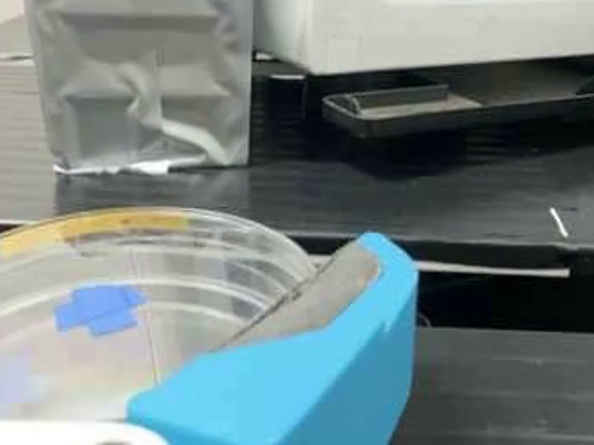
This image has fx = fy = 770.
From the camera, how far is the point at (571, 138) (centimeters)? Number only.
40.2

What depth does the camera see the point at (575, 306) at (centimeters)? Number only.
29.5

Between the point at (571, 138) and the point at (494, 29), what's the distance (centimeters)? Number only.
7.3

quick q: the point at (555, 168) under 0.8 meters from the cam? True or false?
true

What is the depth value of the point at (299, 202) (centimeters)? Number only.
32.4

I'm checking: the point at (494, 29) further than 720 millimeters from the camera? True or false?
false

